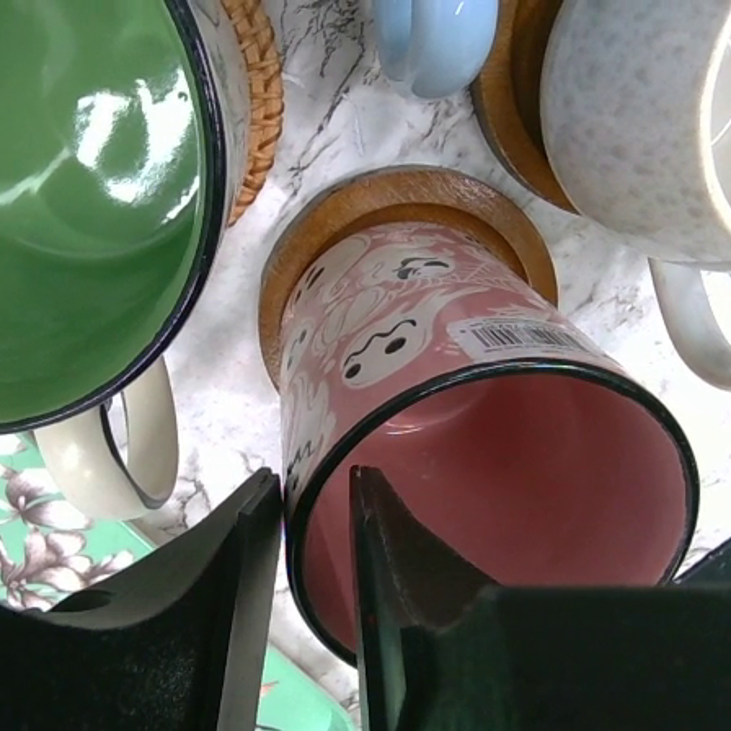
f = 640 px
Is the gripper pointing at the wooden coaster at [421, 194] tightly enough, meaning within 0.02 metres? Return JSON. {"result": false}
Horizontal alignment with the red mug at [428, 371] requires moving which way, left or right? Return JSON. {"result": "right"}
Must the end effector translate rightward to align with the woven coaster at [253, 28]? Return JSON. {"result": false}
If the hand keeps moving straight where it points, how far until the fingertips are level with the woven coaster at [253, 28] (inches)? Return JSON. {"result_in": 4.8}
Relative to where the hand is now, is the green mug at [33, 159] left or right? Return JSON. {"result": "left"}
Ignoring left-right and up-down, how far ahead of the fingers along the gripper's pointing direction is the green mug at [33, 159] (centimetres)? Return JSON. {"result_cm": 9.6}
